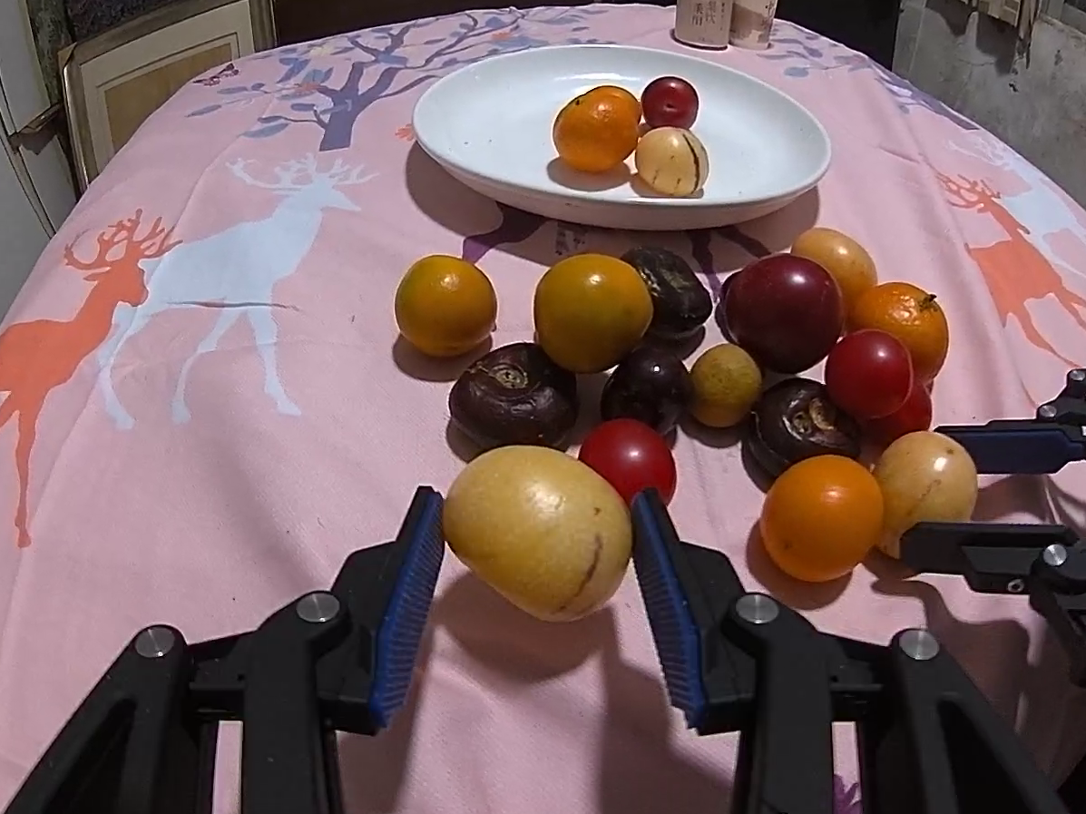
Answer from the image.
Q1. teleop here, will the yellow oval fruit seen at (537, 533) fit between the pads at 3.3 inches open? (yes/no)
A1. Yes

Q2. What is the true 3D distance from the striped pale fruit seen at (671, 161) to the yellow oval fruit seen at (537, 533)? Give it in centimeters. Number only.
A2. 22.1

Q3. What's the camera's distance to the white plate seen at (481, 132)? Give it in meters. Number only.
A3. 0.338

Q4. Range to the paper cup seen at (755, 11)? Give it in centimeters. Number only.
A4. 52.3

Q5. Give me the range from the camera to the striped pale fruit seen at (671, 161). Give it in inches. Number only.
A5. 10.4

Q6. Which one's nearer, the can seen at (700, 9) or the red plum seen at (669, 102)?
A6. red plum

